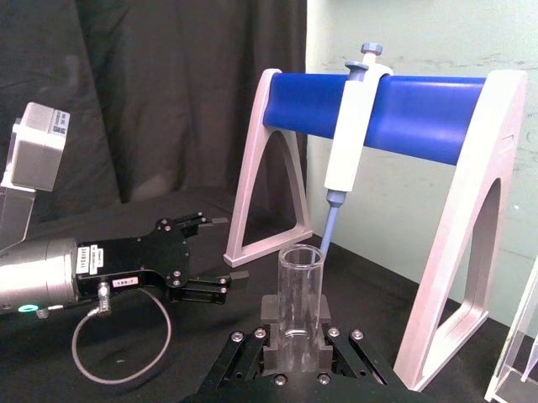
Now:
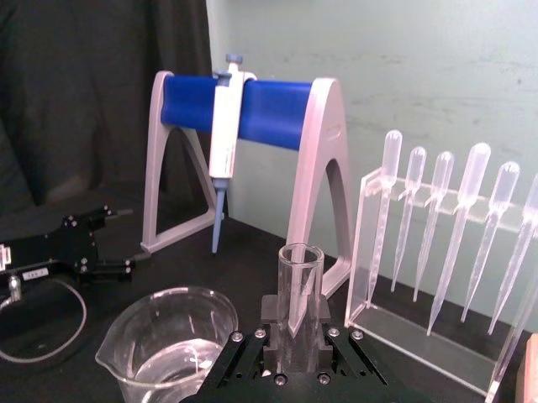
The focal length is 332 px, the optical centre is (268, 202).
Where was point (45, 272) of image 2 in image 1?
[135, 281]
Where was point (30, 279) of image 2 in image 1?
[119, 287]
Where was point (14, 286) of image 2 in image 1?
[103, 294]
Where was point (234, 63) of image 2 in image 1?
[371, 54]
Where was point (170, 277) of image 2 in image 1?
[256, 298]
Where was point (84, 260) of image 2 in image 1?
[177, 273]
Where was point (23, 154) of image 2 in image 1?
[116, 151]
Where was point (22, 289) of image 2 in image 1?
[110, 297]
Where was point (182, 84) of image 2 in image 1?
[294, 81]
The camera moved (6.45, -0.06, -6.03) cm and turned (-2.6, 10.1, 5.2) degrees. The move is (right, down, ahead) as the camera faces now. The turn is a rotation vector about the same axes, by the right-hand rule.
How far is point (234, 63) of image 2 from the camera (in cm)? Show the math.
Same point in image 1: (371, 54)
Lens distortion: small
Without the rotation = (371, 54) rotated by (2.6, -10.1, -5.2) degrees = (297, 35)
Shift in x = 297 - 234 = 63 px
Pixels from centre = 297 - 268 = 29 px
Depth = (focal length · move right - pixels from centre · move ahead) / shift = (332 · 6.45 - 29 · (-6.03)) / 63 = (2141.4 - (-174.87)) / 63 = 2316.27 / 63 = 36.8 cm
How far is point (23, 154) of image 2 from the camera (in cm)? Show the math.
Same point in image 1: (116, 151)
Lens distortion: small
Without the rotation = (116, 151) rotated by (2.6, -10.1, -5.2) degrees = (31, 148)
Shift in x = 31 - 23 = 8 px, too small to triangulate
Depth ≈ 66.4 cm
